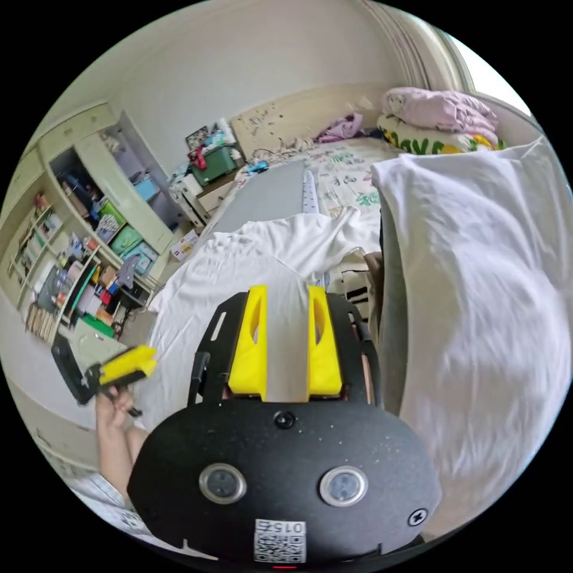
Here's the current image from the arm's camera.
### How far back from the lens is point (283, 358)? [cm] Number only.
36.5

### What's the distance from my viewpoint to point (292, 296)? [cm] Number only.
44.2

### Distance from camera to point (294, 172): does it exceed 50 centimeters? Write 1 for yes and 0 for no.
1

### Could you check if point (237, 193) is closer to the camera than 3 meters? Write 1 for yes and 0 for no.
1

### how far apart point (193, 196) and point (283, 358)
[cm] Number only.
287.3

